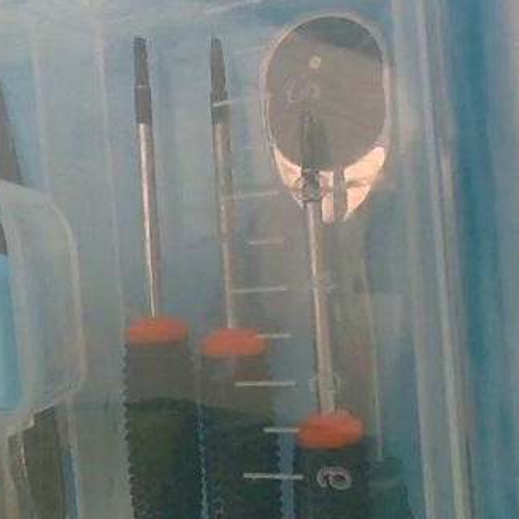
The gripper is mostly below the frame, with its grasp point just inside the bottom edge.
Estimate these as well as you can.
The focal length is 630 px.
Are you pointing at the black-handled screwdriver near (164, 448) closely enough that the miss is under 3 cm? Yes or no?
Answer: yes
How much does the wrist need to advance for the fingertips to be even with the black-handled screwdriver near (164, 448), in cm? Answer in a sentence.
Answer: To be level with the black-handled screwdriver near (164, 448), the gripper must still advance 0.9 cm.
